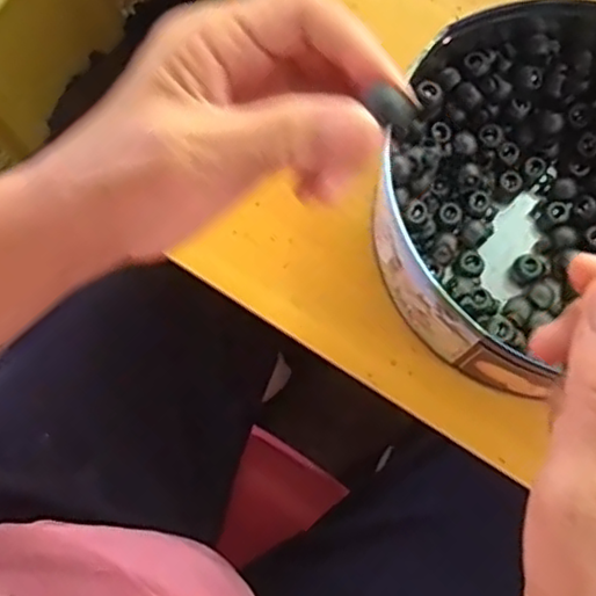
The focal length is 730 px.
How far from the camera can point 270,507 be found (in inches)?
24.36

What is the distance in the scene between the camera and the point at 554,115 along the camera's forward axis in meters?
0.381

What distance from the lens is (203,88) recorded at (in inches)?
9.62

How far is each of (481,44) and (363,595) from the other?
343mm

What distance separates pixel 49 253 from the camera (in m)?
0.277

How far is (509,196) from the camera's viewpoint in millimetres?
400

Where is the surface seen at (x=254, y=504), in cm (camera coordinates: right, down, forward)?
(-3.5, 17.0, 61.9)

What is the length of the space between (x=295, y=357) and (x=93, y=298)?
1.238ft

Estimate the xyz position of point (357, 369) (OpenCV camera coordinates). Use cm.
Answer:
(3.2, 3.7, 39.1)

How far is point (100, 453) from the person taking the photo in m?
0.469

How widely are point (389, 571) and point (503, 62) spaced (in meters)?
0.320

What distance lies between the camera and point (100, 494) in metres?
0.479

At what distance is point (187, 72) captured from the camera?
24.2 centimetres

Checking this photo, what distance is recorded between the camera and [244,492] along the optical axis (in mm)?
621

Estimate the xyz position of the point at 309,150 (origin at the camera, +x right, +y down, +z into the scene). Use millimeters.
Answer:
(4, -47, 231)
